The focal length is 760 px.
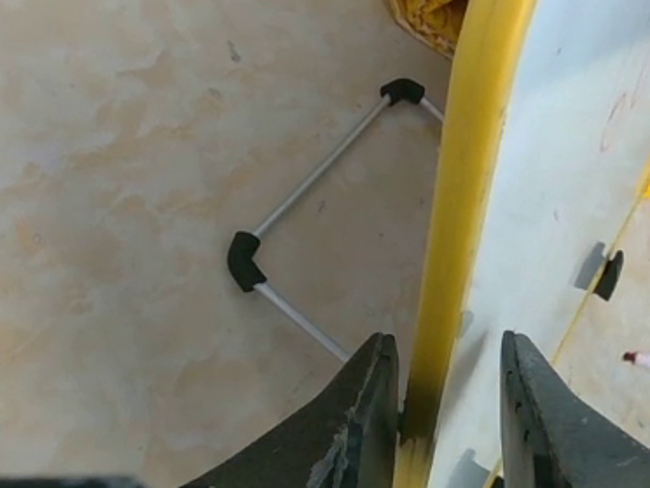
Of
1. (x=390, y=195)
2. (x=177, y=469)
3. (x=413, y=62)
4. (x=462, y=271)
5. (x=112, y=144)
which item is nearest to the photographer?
(x=462, y=271)

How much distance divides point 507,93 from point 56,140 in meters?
0.243

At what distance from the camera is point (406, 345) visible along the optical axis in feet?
1.166

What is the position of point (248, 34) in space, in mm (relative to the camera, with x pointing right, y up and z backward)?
(-34, 99, -367)

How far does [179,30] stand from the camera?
13.70 inches

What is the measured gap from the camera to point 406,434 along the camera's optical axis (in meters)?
0.136

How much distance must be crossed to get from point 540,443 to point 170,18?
301 mm

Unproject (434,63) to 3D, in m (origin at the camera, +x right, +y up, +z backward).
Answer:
(0.063, 0.103, -0.428)

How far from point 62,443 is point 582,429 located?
220mm

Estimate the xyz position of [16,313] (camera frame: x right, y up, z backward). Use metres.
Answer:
(-0.104, -0.024, -0.277)

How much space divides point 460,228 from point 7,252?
21.8cm

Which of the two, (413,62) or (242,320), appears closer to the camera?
(242,320)

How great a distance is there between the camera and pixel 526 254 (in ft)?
0.509

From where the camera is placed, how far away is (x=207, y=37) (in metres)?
0.355

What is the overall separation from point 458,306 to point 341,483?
0.140ft

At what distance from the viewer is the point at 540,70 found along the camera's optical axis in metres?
0.108

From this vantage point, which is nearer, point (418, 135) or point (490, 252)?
point (490, 252)

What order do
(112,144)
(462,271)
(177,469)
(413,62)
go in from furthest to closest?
(413,62), (112,144), (177,469), (462,271)

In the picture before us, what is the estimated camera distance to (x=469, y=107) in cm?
9.6

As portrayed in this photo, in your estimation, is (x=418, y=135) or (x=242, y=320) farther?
(x=418, y=135)

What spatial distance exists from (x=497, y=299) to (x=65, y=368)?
0.608 feet

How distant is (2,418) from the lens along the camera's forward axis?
26.4cm

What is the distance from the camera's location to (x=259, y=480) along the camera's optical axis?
79mm
